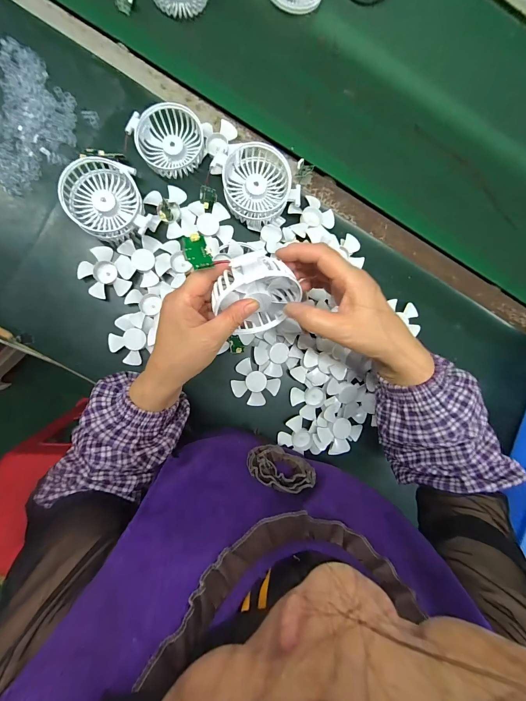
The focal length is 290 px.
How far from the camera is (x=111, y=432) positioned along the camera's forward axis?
28.2cm

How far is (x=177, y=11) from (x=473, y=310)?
0.633 metres

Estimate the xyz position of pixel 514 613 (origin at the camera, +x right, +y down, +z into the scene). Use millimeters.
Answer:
(190, 199, 221)

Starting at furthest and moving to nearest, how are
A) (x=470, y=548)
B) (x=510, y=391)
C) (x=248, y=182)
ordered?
(x=510, y=391), (x=248, y=182), (x=470, y=548)

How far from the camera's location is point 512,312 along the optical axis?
1.585 feet

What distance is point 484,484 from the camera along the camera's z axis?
0.977ft

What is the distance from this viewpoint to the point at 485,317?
1.517 feet

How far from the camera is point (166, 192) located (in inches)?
16.53

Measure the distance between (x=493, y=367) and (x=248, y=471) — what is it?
453 mm

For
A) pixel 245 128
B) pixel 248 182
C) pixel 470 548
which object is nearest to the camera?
pixel 470 548

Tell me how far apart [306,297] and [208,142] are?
0.866ft

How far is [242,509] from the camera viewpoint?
0.846 ft

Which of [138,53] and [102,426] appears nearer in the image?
[102,426]

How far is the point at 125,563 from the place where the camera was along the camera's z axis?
0.635 feet

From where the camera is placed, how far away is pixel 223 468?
29.5 cm

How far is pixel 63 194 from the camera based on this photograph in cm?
36.8

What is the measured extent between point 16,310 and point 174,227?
24.7 cm

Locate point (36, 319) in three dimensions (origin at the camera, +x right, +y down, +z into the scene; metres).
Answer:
(-0.318, -0.043, 0.410)

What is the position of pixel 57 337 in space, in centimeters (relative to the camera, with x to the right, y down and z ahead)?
(-29.0, -1.8, 41.3)

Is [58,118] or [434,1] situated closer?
[58,118]

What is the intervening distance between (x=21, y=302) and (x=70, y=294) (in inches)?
2.62

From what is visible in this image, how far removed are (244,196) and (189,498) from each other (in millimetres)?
377

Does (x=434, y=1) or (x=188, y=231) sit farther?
(x=434, y=1)
